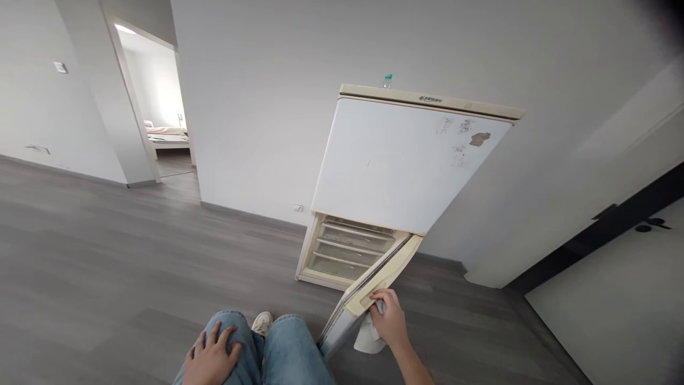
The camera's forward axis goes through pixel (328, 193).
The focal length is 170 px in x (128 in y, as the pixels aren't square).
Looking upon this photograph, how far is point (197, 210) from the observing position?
186.9 centimetres

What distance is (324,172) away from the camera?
2.102ft

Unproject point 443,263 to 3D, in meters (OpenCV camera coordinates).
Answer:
(1.064, 0.858, 1.528)

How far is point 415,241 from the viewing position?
2.184 ft

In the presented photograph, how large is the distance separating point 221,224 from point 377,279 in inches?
70.02

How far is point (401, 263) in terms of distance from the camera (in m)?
0.529

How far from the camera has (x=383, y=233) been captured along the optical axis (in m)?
0.888

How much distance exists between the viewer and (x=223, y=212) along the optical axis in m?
1.834

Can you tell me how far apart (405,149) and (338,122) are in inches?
9.62

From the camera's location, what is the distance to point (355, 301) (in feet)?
1.250

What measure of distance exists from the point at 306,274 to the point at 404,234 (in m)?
0.739

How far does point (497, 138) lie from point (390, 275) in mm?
618

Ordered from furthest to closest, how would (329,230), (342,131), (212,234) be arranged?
(212,234)
(329,230)
(342,131)

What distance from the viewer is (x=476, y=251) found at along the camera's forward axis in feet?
4.733

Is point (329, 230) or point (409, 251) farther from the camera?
point (329, 230)

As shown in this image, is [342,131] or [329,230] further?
[329,230]

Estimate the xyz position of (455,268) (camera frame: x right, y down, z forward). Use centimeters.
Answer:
(116.8, 91.4, 152.4)

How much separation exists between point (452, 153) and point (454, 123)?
114 mm

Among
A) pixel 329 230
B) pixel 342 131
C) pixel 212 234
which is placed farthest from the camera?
pixel 212 234

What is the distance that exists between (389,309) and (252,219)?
167.5 centimetres

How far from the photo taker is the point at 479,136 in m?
0.488

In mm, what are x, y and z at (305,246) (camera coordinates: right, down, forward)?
(-131, 412, 962)
